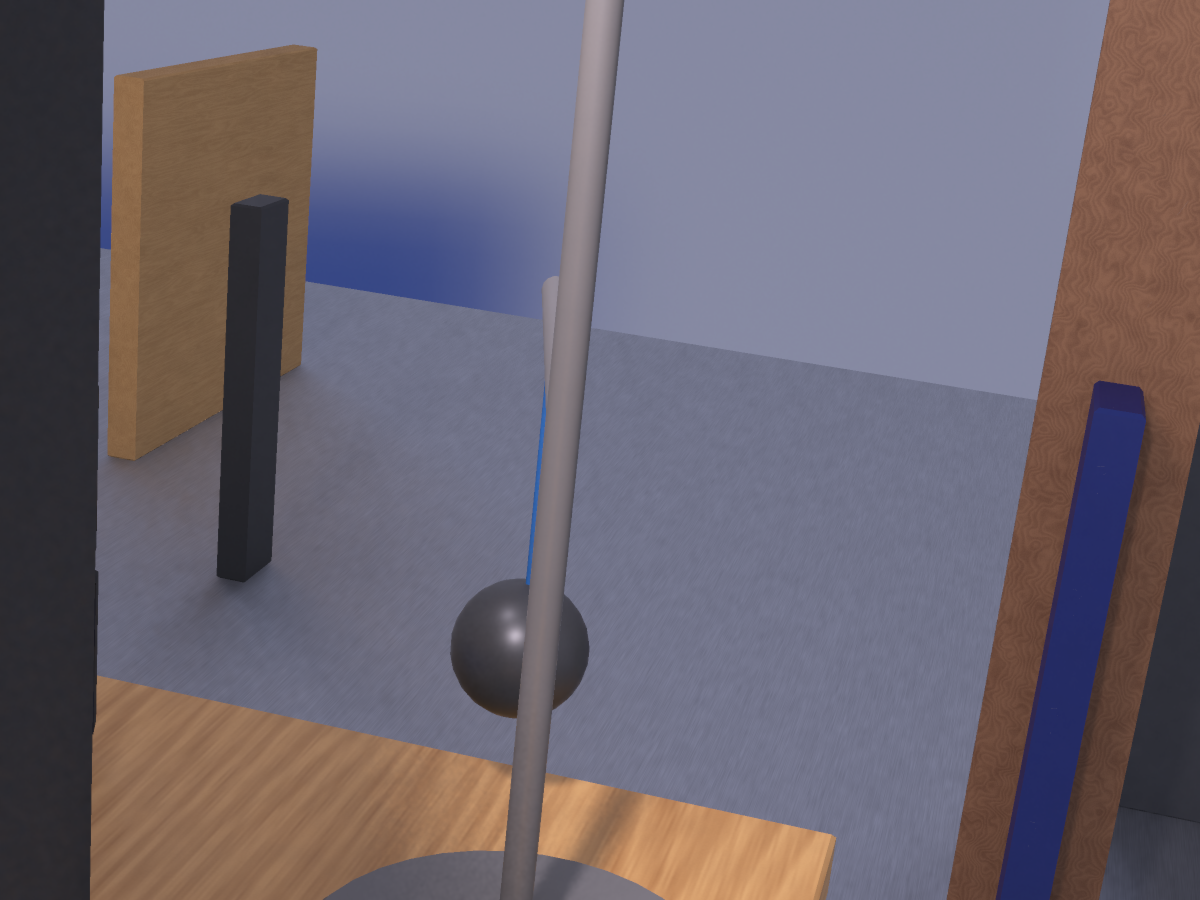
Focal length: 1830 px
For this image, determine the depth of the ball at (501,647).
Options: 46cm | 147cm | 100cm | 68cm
68cm
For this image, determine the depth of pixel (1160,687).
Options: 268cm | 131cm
268cm
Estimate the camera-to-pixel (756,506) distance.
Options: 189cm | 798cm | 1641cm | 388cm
388cm
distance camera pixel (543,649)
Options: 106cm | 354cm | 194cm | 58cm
58cm
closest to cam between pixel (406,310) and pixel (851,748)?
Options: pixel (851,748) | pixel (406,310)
pixel (851,748)
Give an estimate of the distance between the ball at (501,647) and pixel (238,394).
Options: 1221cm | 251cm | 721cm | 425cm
251cm
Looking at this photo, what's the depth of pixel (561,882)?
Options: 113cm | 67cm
67cm
